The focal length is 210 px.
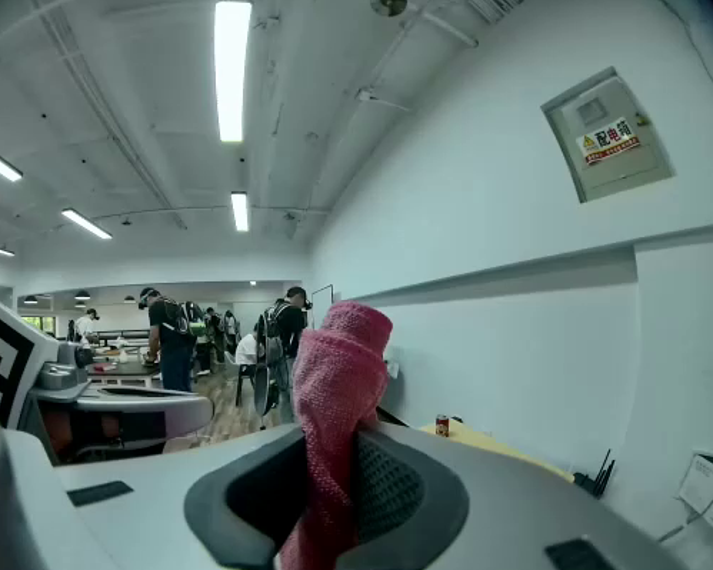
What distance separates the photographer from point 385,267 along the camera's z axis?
7.191 ft

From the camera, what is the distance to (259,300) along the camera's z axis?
4673 millimetres

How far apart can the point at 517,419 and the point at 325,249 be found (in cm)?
361.2

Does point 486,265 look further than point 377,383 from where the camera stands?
Yes

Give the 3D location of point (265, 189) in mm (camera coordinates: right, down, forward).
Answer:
(-1386, -1519, 3090)

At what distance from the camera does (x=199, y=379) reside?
11.011 feet

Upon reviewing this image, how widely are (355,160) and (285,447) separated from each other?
2956 mm

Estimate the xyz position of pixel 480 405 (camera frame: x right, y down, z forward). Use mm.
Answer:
(880, 803, 1269)

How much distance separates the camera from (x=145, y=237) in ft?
10.931

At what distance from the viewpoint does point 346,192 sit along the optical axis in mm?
3095

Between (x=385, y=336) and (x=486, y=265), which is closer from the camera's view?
(x=385, y=336)

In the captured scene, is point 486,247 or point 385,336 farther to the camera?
point 486,247

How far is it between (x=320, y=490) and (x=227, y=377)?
4.678 meters

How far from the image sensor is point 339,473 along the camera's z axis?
0.246ft

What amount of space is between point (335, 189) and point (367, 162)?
784 millimetres

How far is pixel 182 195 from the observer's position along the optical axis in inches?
113.77

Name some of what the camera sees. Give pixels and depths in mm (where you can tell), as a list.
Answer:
- cloth (339, 379): 89 mm
- table (507, 452)

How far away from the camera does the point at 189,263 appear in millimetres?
3752
